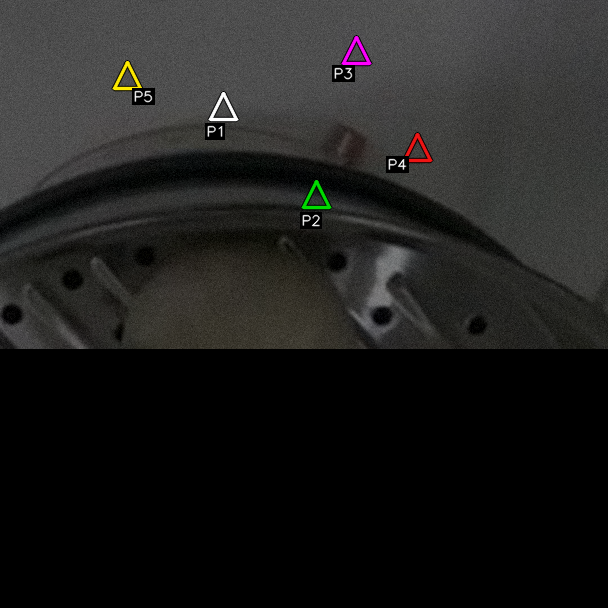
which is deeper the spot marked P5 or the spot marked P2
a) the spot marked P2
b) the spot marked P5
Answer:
b
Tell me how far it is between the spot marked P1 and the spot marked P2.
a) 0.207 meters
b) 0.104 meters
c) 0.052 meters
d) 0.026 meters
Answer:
a
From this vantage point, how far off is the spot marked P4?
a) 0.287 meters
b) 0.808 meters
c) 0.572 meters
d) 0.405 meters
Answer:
d
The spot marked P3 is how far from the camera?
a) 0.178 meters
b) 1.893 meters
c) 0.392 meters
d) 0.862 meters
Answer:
c
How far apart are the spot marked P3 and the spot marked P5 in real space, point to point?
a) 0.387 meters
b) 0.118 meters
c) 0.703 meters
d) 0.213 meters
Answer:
b
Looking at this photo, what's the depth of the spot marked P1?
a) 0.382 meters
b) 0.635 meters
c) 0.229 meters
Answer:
a
